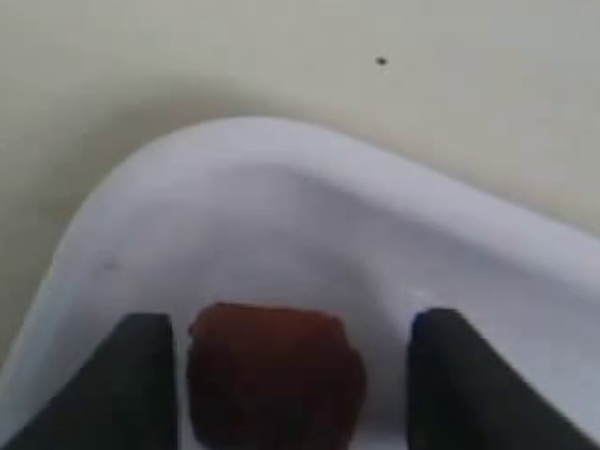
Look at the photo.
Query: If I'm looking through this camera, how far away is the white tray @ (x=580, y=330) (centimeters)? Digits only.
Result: 12.6
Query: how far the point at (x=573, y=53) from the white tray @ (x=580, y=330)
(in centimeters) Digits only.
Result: 3.9
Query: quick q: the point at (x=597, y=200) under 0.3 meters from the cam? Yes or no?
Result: Yes.
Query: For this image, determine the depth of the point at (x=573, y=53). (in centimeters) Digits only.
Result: 13.0
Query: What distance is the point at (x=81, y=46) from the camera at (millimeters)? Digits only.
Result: 145
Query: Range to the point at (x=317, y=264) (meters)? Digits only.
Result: 0.134
